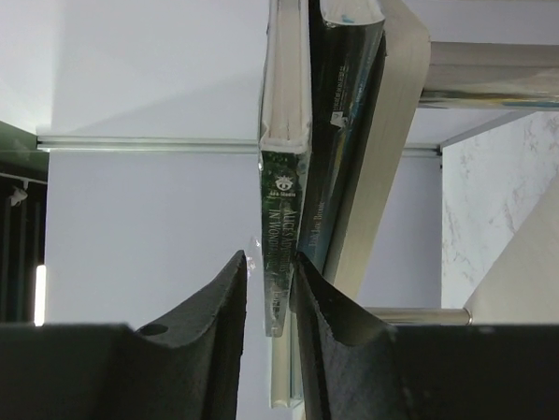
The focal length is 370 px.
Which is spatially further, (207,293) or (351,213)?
(351,213)

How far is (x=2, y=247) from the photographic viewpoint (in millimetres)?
2207

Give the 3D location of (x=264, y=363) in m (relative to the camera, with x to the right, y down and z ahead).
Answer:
(-0.037, 0.366, 0.871)

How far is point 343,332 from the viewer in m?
0.071

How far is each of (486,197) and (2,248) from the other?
2.617 meters

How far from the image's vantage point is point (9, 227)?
7.408 feet

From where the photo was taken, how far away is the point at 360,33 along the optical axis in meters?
0.108

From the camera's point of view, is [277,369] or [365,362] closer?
[365,362]

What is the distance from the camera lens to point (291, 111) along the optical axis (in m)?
0.097

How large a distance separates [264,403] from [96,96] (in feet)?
2.470

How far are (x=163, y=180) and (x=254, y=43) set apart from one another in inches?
21.00

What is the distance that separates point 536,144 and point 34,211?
111.51 inches

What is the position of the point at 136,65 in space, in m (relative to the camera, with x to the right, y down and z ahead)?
(-0.188, -0.189, 0.470)

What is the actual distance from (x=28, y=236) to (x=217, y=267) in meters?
2.198

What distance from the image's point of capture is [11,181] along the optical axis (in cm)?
224.1

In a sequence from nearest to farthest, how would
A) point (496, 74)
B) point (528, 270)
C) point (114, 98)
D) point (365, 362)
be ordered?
point (365, 362), point (496, 74), point (528, 270), point (114, 98)

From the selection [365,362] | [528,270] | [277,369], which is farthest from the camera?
[528,270]

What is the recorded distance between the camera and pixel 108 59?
45.3 centimetres

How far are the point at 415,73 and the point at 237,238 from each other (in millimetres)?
774

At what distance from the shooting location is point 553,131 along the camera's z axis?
1.636 ft

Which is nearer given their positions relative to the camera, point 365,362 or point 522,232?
point 365,362

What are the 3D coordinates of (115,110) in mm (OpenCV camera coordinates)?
(-297, -179, 650)

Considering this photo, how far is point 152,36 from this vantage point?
0.399m
